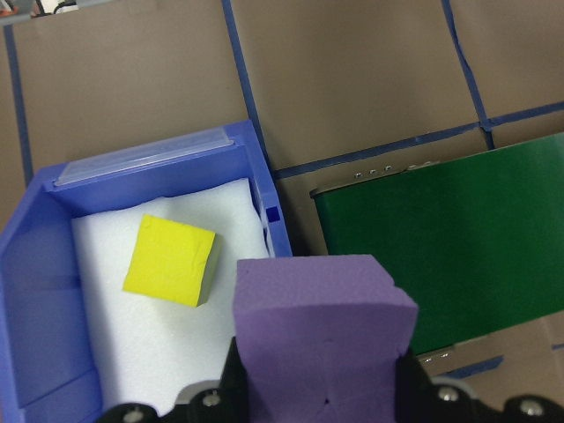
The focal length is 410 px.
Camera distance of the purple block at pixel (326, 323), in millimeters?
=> 136 millimeters
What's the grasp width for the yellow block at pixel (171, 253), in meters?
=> 0.058 meters
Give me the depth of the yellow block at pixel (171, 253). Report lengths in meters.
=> 0.319 meters
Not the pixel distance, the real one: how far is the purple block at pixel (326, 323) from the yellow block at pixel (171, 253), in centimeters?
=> 21.1 centimeters
